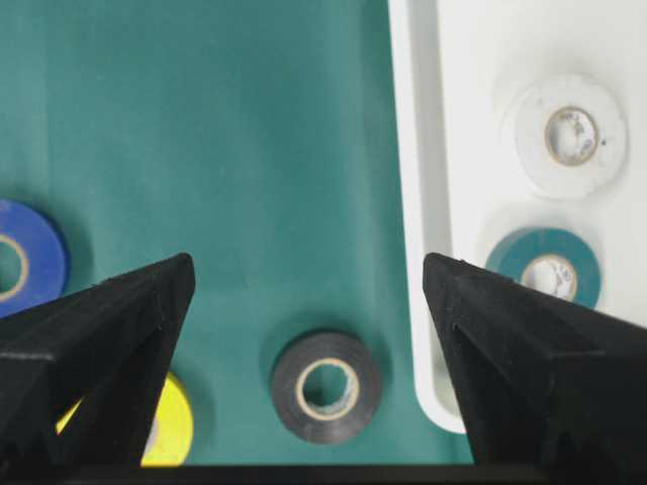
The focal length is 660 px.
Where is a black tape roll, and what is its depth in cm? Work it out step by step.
Position in the image: (334, 423)
Edges: (326, 332), (326, 443)
Apparent size = 443 − 332 = 111 px
Actual size ≈ 6.5 cm
Depth = focal length × actual size / apparent size = 660 × 6.5 / 111 = 38.6 cm
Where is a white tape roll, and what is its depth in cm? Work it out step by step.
Position in the image: (569, 121)
Edges: (543, 82), (596, 188)
Apparent size = √((596 − 543)² + (188 − 82)²) = 119 px
Actual size ≈ 7.3 cm
Depth = focal length × actual size / apparent size = 660 × 7.3 / 119 = 40.5 cm
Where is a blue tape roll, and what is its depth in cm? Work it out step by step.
Position in the image: (527, 247)
Edges: (501, 242), (600, 277)
Apparent size = √((600 − 501)² + (277 − 242)²) = 105 px
Actual size ≈ 6.5 cm
Depth = focal length × actual size / apparent size = 660 × 6.5 / 105 = 40.9 cm
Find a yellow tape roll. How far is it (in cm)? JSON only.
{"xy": [172, 429], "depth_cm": 36.9}
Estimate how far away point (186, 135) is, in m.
0.379
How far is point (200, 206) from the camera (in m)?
0.382
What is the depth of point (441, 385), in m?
0.391
